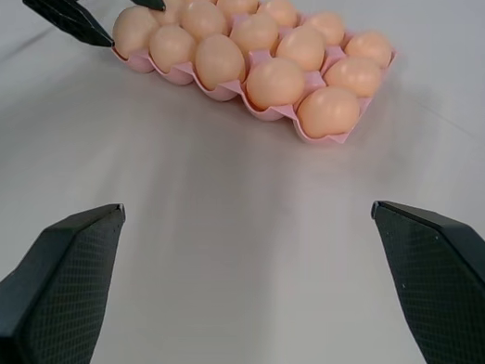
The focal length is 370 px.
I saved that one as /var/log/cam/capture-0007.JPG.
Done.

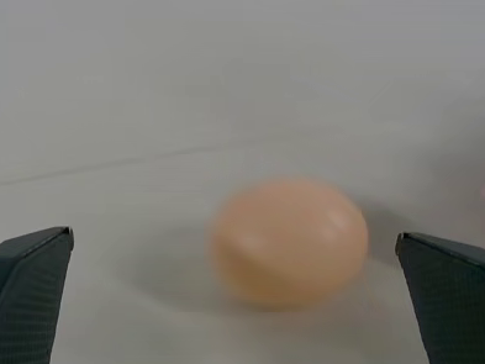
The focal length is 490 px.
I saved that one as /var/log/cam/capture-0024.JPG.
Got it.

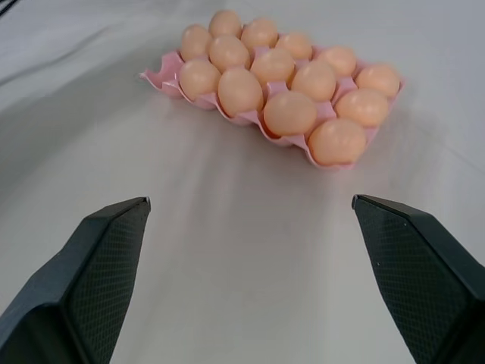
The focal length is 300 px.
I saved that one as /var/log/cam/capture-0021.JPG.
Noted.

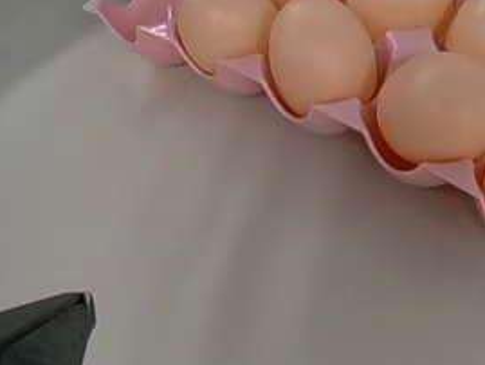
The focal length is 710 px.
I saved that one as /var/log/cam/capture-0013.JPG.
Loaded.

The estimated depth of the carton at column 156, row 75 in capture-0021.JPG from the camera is 30.4 cm.
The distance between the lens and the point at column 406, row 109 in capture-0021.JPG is 29.0 cm.
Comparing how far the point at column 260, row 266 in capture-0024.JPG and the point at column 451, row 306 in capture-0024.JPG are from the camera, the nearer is the point at column 451, row 306 in capture-0024.JPG.
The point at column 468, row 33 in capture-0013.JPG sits 25.3 cm from the camera.
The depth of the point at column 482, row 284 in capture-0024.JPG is 7.6 cm.
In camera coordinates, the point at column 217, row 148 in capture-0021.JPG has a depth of 26.7 cm.
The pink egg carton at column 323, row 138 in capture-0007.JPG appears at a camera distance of 25.2 cm.
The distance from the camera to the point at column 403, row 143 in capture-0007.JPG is 28.3 cm.
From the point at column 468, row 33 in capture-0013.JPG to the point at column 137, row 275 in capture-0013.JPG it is 14.4 cm.
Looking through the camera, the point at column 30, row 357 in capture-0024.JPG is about 7.2 cm away.
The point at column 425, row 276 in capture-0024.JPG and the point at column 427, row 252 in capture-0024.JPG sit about 0.5 cm from each other.
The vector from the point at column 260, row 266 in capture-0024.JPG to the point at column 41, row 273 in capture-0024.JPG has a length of 8.8 cm.
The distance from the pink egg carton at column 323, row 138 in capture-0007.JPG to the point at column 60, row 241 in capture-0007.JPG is 20.7 cm.
